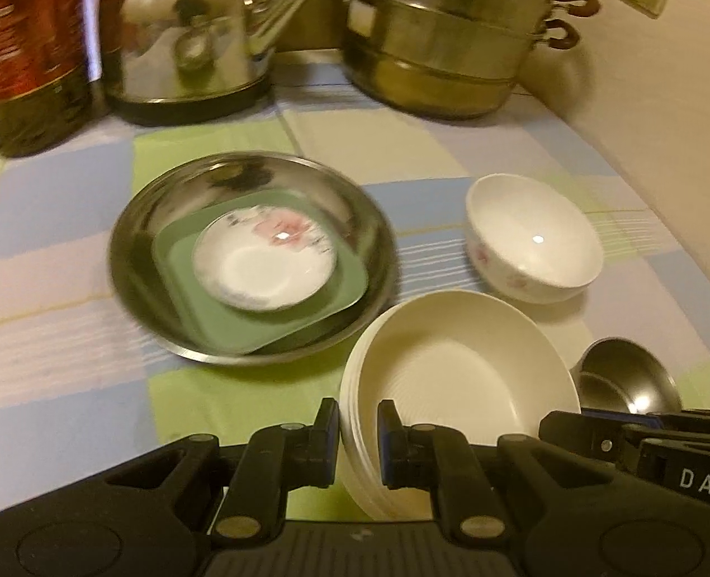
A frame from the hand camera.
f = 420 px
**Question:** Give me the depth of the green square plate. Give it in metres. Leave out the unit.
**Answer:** 0.274

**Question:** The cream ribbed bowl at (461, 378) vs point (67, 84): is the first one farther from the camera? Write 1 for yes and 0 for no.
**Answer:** 0

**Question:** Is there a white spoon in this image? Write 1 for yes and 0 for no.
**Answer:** 0

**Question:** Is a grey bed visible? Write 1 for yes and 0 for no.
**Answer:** 0

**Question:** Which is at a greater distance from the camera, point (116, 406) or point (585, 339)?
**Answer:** point (585, 339)

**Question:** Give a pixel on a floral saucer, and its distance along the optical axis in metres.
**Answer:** (265, 260), 0.317 m

